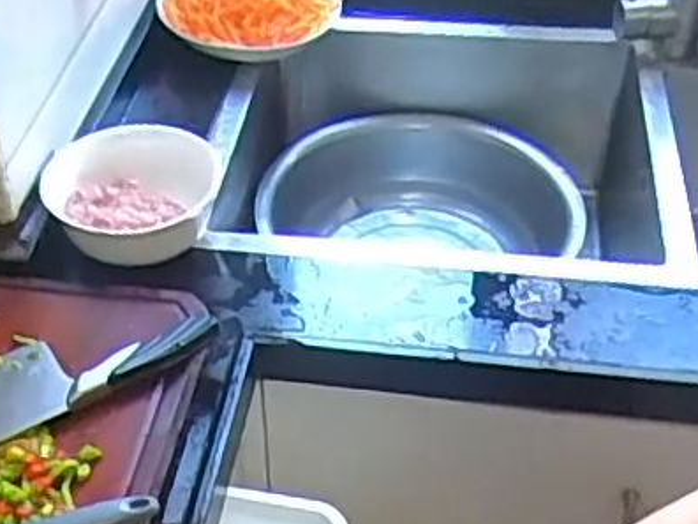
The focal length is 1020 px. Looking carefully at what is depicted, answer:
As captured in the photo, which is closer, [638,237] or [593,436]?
[593,436]

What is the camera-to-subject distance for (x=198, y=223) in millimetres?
864

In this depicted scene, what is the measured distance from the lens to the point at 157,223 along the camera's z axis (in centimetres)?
84.7

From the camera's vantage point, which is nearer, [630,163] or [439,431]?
[439,431]

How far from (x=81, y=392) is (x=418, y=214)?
60.1 cm

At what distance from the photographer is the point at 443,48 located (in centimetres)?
117.1

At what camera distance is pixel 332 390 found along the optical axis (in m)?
0.81

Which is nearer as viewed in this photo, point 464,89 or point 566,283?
point 566,283

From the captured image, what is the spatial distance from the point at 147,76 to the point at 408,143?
31.2 centimetres

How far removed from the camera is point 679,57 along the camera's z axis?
1.05 m

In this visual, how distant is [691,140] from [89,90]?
0.63m

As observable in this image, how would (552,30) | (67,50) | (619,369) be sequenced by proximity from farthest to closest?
(552,30)
(67,50)
(619,369)

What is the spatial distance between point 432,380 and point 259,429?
0.15 metres

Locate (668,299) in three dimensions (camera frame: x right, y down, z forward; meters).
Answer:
(0.256, 0.031, 0.844)

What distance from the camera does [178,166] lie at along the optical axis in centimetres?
91.8

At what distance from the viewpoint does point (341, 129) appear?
119.0cm

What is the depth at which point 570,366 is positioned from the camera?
78.1 cm

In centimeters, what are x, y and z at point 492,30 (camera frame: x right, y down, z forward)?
(15.5, -25.1, 115.1)

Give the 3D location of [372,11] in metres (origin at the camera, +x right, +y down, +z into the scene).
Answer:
(0.024, -0.273, 1.142)

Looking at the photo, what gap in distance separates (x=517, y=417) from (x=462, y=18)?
512mm

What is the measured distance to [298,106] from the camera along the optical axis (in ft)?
3.98

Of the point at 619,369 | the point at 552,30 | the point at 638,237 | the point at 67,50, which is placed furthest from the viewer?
the point at 638,237

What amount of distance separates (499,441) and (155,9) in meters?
0.62
